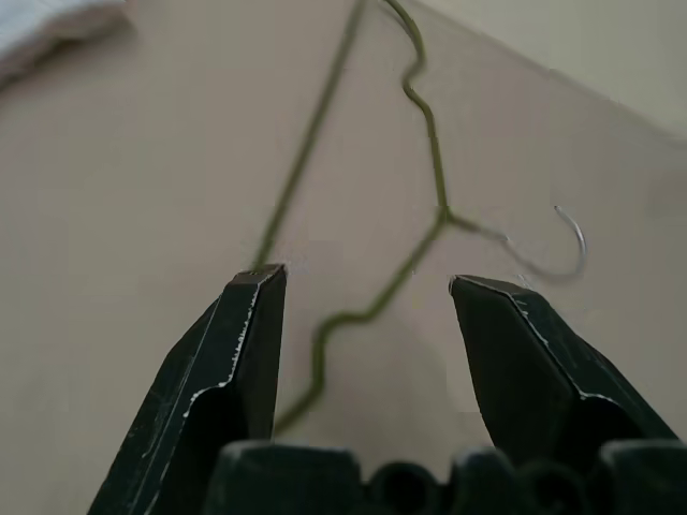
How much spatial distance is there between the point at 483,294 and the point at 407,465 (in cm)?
3.8

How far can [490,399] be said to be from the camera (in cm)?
8.2

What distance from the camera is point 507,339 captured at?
2.96 inches

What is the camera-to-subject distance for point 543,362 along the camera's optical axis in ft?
0.212

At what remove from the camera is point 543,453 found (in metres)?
0.066

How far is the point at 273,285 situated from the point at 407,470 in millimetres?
41

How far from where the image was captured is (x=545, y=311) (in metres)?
0.073

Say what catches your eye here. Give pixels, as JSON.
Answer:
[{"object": "hanger", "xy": [434, 149]}]

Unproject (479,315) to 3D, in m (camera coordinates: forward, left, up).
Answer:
(0.088, -0.029, -0.012)

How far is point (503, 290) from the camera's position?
7.9 centimetres

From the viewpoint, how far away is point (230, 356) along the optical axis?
6.3 cm

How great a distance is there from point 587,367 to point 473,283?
32 mm

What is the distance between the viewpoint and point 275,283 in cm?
8.8

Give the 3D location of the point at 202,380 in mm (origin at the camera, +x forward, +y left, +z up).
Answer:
(60, 19, -18)
